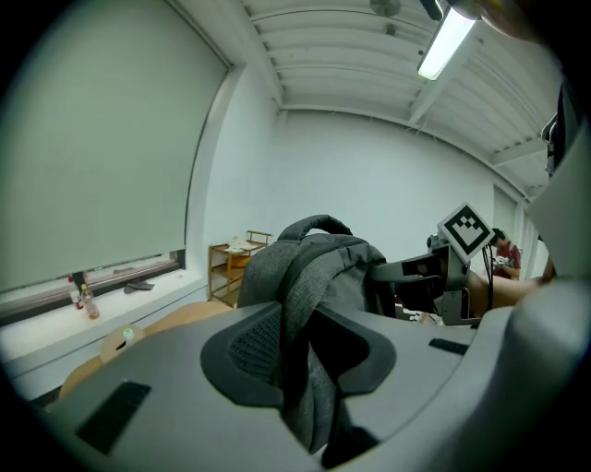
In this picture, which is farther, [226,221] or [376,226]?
[376,226]

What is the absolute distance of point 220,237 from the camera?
4.764 ft

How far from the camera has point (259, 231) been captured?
7.927 feet

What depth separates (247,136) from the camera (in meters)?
1.478

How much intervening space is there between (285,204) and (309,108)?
1.727m

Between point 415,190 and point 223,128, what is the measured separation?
275.4 centimetres

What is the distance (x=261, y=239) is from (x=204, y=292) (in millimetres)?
1149

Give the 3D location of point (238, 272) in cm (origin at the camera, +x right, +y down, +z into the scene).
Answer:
(-64.1, 39.8, 143.5)

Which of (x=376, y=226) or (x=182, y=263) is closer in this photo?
(x=182, y=263)

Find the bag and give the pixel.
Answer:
[319, 263]

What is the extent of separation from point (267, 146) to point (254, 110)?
0.631 metres

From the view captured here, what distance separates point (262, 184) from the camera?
217.6 centimetres

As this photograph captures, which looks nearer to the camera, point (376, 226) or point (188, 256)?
point (188, 256)

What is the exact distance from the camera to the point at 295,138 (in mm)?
2120

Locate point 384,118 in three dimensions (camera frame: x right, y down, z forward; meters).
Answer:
(1.411, -1.914, 1.649)

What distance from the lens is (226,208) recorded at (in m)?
1.468

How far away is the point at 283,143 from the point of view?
2165 millimetres

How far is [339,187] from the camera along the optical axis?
2.084 metres
